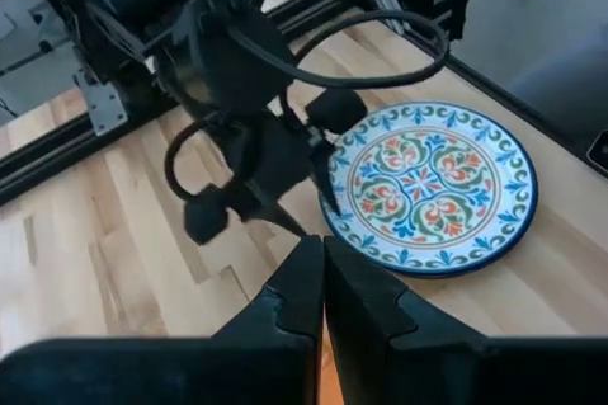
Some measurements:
How much do the fingers need to go left or right to get in line with the ornate teal-white patterned plate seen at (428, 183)? right 13.6 cm
How much more forward travel do the fingers need to be level with the ornate teal-white patterned plate? 30.0 cm
